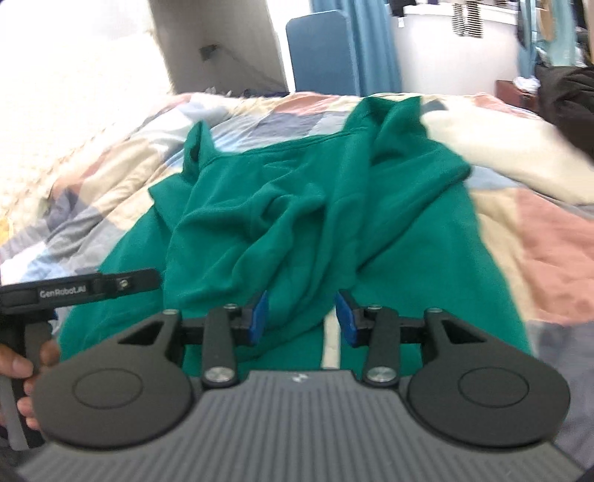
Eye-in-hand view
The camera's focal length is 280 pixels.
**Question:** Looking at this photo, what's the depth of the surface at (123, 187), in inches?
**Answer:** roughly 22.6 inches

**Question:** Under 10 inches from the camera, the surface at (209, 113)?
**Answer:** no

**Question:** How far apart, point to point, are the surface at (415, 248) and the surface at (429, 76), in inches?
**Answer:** roughly 89.7 inches

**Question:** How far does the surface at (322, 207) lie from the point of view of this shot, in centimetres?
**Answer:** roughly 29.2 centimetres

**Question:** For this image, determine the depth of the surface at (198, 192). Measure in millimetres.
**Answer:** roughly 381 millimetres

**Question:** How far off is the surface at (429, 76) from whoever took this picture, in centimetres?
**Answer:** roughly 185.6 centimetres

